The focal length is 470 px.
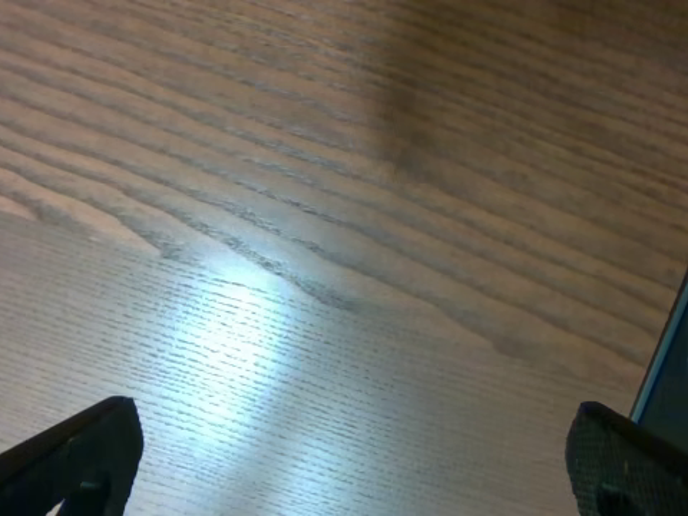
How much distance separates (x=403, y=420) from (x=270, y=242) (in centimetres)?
10.9

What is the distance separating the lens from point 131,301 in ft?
0.736

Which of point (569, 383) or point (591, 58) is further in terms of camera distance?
point (569, 383)

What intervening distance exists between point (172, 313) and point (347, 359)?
0.284 ft

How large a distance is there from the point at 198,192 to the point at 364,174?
0.244ft

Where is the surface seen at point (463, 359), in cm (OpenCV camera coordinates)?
(5.6, 4.8, 21.8)

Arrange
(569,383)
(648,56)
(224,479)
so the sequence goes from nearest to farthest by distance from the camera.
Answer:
(648,56)
(569,383)
(224,479)

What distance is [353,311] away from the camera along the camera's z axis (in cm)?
21.7

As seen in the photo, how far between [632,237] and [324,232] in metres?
0.133

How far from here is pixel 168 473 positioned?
24.9cm

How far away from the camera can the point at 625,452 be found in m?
0.074

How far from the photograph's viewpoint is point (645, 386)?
0.683 ft

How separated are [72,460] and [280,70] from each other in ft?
0.529

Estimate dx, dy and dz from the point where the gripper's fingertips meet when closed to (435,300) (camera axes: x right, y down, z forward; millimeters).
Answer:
(41, -15, 117)

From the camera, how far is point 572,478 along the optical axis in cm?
9.2

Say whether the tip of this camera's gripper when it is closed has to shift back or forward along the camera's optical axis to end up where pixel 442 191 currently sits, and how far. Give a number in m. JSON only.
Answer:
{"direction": "forward", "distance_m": 0.104}

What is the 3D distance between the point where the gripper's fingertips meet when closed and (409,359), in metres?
0.130

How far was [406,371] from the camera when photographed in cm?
22.2

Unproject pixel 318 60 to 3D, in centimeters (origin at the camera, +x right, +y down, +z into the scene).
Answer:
(-1.0, -8.0, 19.0)

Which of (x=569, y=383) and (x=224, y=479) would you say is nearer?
(x=569, y=383)

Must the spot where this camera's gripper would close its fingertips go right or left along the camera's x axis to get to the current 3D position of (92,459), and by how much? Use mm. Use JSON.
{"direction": "left", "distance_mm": 44}

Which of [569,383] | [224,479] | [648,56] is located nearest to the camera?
[648,56]

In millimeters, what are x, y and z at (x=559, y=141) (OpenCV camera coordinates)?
(89, -48, 190)

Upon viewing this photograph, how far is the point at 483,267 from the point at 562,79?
0.271 feet

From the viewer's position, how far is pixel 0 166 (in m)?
0.212

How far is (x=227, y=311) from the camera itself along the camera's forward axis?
0.727 feet
